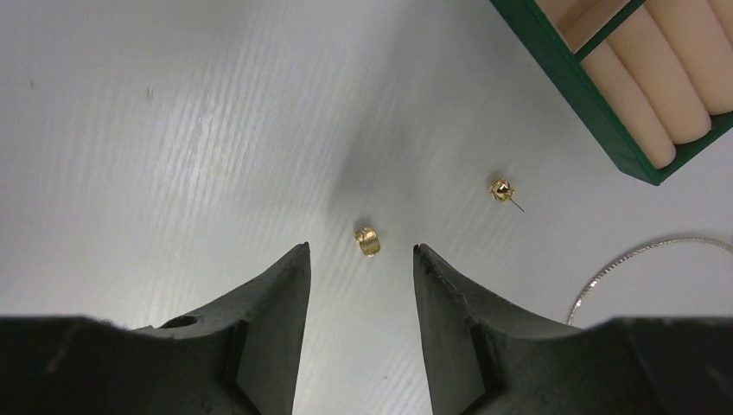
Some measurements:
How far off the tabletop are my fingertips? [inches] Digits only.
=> 1.1
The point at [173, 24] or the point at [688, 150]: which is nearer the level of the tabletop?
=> point at [173, 24]
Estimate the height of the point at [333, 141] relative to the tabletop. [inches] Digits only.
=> 0.0
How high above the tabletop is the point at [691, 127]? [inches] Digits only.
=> 0.8
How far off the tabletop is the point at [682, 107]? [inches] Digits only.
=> 0.7
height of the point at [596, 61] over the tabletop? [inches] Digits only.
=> 0.8
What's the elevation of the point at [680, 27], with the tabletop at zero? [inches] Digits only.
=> 0.7
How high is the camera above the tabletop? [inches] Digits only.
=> 6.3
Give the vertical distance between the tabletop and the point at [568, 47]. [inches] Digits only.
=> 0.9
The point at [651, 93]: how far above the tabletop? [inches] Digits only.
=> 0.7
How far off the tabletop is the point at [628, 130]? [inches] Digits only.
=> 0.7
